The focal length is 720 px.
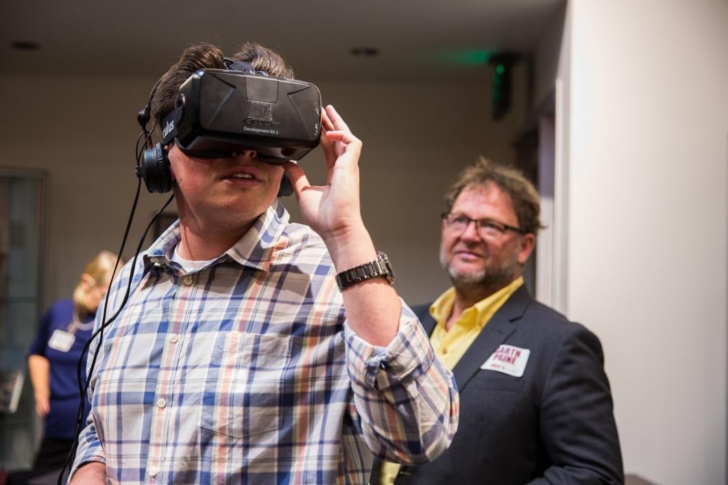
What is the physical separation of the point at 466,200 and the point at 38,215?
3305mm

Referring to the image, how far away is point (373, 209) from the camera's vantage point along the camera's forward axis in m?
4.83

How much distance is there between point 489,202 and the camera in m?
2.02

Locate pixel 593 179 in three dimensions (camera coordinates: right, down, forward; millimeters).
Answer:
(894, -245, 2807)

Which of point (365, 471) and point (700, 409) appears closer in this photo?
point (365, 471)

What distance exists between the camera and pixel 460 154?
4812 millimetres

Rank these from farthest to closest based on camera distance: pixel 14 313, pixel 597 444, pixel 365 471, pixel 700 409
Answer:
pixel 14 313, pixel 700 409, pixel 597 444, pixel 365 471

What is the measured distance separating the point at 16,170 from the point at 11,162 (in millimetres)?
586

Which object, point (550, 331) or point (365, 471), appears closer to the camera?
point (365, 471)

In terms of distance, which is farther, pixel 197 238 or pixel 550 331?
pixel 550 331

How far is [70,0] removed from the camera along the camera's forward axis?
10.3ft

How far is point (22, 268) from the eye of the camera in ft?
14.6

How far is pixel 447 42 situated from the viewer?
12.2 feet

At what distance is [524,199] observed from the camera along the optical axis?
205 centimetres

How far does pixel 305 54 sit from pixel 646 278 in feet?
7.13

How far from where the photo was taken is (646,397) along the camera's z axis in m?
2.80

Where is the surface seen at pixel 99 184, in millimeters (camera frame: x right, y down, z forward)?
(-1775, -388, 4820)

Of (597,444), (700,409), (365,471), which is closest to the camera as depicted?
(365,471)

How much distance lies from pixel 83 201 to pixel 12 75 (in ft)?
3.03

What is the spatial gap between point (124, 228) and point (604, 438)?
3.89 meters

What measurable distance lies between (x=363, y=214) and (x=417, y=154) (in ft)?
1.77

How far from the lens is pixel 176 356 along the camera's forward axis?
3.12 ft

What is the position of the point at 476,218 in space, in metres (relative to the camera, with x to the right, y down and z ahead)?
(0.31, -0.07, 2.00)
